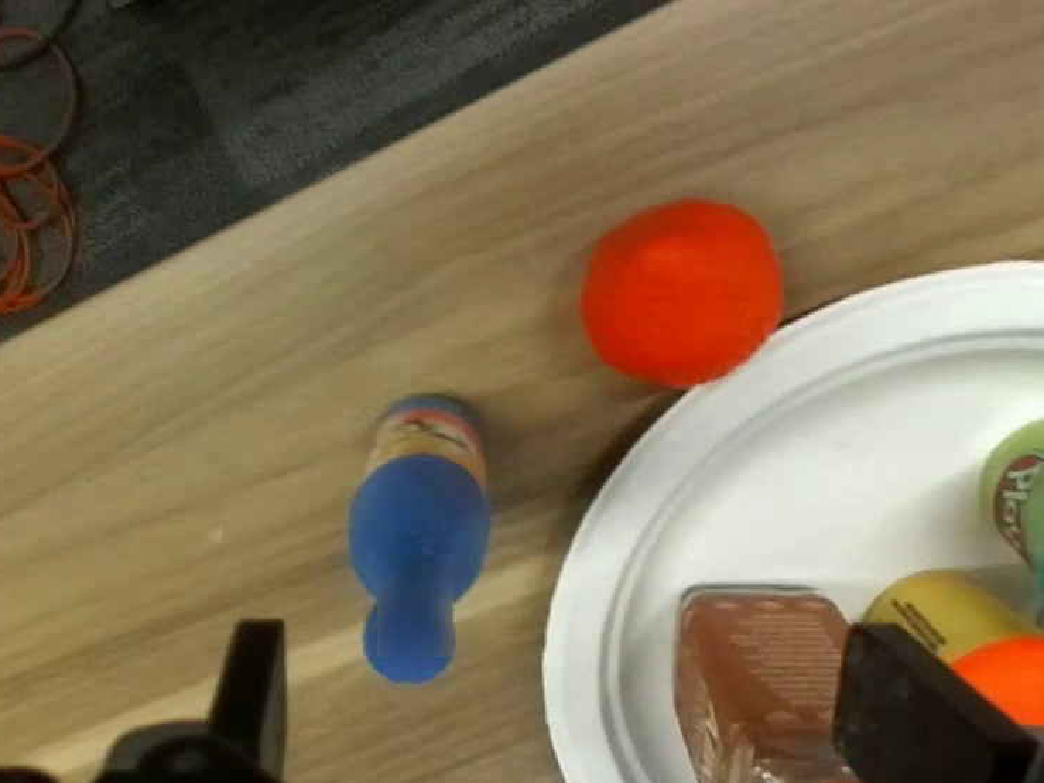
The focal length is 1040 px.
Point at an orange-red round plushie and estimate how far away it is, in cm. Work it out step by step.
Position in the image: (683, 273)
Edge pixels: (585, 326), (775, 263)
Apparent size = sqrt((775 - 585)^2 + (326 - 263)^2) = 200 px
Actual size ≈ 4.4 cm
Depth = focal length * actual size / apparent size = 1040 * 4.4 / 200 = 22.9 cm
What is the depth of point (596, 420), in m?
0.29
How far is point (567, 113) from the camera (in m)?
0.26
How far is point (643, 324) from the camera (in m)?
0.23
